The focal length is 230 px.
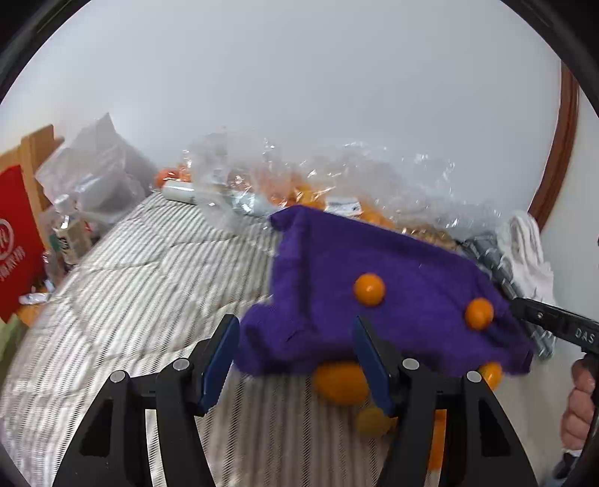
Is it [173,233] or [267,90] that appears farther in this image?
[267,90]

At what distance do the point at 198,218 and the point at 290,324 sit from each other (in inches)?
8.55

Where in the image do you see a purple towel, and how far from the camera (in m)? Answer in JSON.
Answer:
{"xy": [393, 285], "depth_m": 0.263}

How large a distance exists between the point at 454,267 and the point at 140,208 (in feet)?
1.66

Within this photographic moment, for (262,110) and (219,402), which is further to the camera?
(262,110)

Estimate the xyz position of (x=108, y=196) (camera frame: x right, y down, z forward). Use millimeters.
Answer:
(-349, -118, 312)

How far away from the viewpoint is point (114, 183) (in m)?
0.31

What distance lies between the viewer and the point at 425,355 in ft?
0.48

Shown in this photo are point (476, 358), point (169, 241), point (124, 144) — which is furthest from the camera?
point (124, 144)

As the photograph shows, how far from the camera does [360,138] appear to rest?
0.38m

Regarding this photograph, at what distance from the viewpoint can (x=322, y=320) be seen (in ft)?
0.65

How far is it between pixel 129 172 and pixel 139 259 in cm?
31.9

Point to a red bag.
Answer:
(15, 244)

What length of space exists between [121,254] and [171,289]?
8.6 cm

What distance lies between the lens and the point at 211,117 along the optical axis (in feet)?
1.17

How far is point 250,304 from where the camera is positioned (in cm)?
19.9

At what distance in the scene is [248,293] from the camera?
0.21 metres

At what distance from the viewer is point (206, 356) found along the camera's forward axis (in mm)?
77

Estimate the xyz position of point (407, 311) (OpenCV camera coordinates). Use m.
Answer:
(0.124, 0.057, 0.230)
